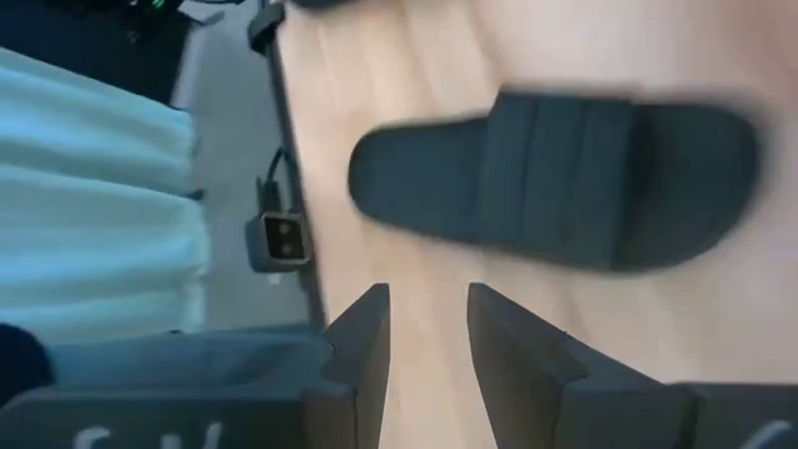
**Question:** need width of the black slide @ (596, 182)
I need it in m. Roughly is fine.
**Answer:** 0.09 m

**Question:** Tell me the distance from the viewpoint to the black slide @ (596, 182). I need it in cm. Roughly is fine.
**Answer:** 19 cm

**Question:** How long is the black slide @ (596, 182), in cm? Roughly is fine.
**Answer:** 24 cm

